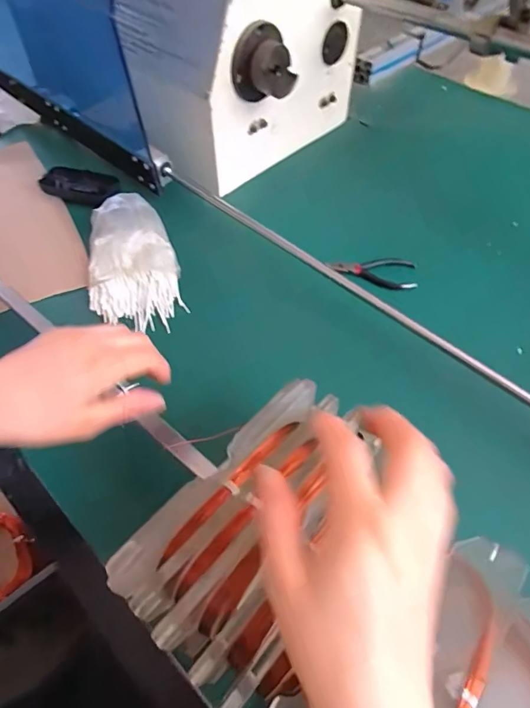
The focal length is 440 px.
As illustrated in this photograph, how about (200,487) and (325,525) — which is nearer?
(325,525)

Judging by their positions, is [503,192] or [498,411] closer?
[498,411]

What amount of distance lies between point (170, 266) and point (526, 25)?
1.610ft

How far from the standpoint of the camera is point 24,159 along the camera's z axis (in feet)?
2.332

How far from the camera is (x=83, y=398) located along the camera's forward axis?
10.91 inches

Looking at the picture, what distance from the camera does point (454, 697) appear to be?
0.273 m

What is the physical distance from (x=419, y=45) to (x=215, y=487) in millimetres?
1048

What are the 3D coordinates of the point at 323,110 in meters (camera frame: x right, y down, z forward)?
(0.095, -0.398, 0.722)

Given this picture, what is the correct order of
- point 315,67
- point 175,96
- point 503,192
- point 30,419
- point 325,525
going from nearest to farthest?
1. point 325,525
2. point 30,419
3. point 175,96
4. point 315,67
5. point 503,192

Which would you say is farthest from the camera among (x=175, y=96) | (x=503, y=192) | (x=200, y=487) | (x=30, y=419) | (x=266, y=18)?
(x=503, y=192)

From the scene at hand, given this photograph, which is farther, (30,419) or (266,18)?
(266,18)

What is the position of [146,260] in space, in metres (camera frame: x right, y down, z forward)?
(-0.150, -0.117, 0.555)

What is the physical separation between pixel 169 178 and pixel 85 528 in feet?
1.544

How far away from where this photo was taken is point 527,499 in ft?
1.393

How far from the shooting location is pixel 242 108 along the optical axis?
0.589 meters

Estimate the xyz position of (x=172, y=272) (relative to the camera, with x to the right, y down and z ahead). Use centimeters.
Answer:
(-11.6, -10.2, 55.0)

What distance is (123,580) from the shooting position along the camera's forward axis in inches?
10.51

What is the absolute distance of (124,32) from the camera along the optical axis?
1.892ft

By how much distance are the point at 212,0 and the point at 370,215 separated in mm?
363

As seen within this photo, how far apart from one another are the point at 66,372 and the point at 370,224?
58.9cm

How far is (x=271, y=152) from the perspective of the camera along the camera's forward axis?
2.245ft

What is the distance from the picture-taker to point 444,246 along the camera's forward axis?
76.2cm

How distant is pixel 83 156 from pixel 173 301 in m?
0.341
